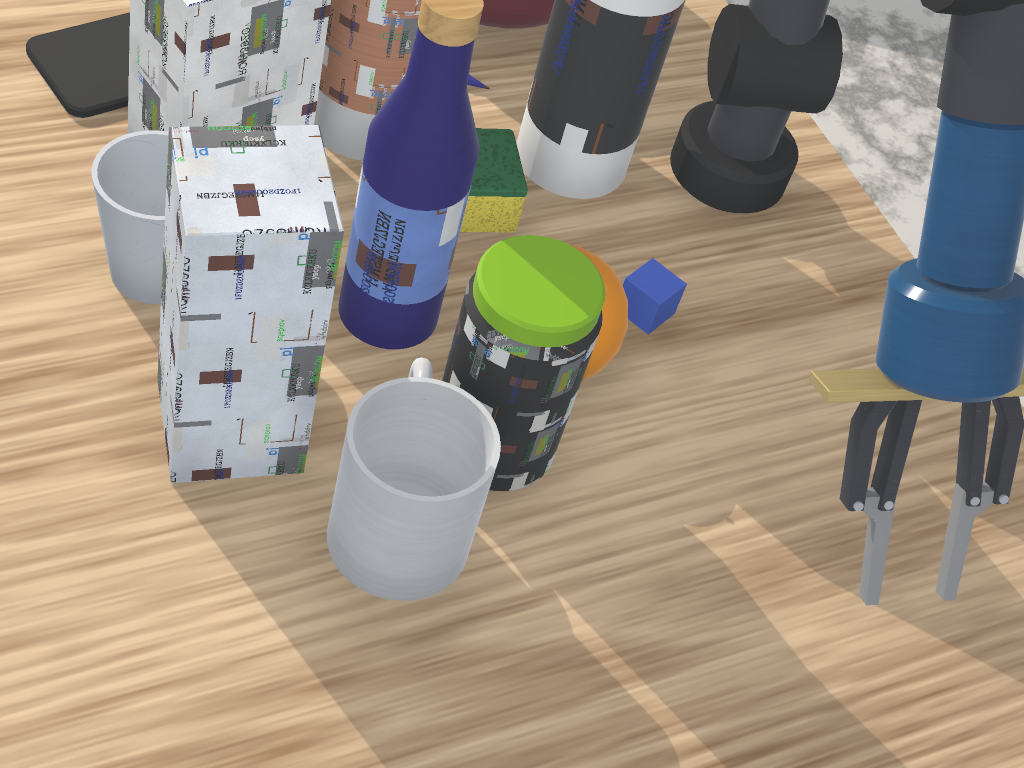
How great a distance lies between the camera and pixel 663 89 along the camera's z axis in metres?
1.145

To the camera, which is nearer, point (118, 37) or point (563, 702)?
point (563, 702)

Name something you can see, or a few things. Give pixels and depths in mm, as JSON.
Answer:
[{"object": "jar", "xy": [527, 346], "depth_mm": 800}, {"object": "box", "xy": [244, 297], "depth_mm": 752}]

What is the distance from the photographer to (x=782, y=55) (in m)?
0.993

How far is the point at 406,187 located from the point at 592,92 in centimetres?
19.3

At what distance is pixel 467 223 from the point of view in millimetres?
1008

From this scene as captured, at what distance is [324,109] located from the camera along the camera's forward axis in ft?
3.347

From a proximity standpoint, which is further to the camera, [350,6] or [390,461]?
[350,6]

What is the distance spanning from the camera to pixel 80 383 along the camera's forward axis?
0.884 metres

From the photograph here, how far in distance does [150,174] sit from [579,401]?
0.279 m

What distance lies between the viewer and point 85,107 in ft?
3.308

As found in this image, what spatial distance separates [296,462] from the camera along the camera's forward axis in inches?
34.08

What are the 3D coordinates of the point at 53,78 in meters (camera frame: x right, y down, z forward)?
(-0.290, -0.193, 1.019)

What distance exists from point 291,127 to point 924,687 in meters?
0.445

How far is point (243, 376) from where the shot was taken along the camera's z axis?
79.8cm

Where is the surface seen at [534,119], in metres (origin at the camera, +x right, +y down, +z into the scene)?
(0.014, -0.169, 1.031)

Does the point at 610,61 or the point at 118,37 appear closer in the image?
the point at 610,61

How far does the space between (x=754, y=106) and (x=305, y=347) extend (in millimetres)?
380
